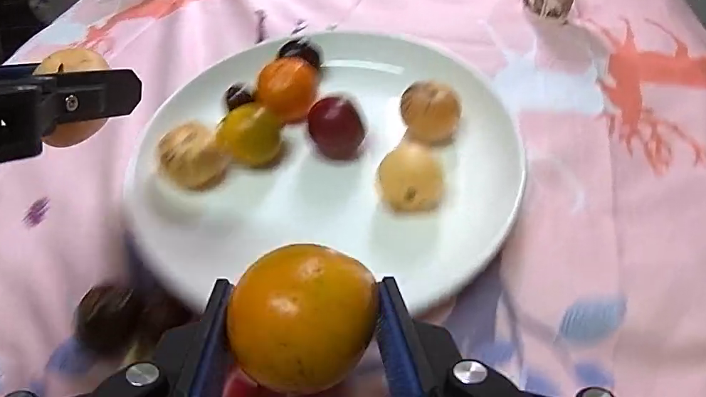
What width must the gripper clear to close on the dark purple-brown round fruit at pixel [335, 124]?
3.5 centimeters
